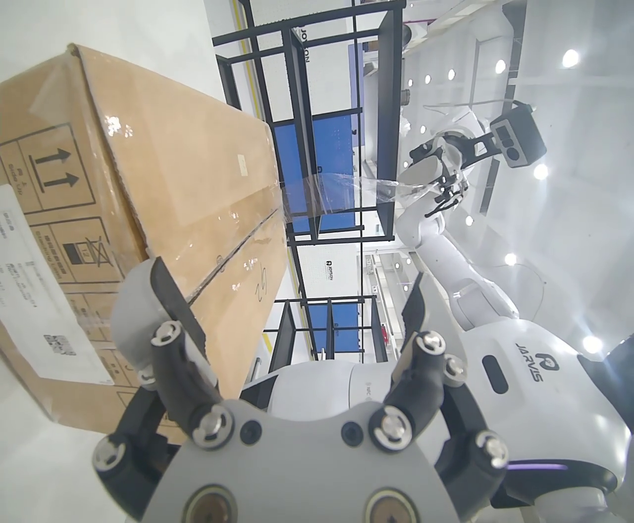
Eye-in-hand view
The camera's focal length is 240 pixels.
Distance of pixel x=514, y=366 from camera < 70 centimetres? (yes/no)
Yes.
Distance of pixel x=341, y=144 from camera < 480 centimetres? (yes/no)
Yes.
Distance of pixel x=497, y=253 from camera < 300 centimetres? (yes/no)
No.
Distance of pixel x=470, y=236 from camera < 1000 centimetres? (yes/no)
Yes.
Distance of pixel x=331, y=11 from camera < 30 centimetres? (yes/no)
No.
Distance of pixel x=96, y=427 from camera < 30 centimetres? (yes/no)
Yes.
